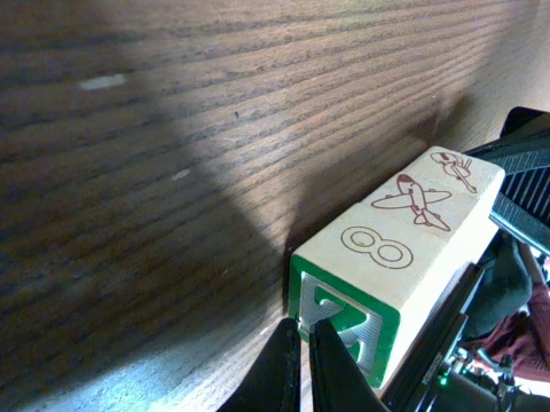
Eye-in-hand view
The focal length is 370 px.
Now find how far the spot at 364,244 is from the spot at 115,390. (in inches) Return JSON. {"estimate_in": 2.5}
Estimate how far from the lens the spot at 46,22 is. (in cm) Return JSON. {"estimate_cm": 3.9}
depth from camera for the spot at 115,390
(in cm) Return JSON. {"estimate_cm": 6.8}
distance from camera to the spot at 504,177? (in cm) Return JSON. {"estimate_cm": 14.7}
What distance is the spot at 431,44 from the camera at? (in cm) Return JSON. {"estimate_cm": 11.2}
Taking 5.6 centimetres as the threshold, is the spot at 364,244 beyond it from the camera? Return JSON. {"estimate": true}
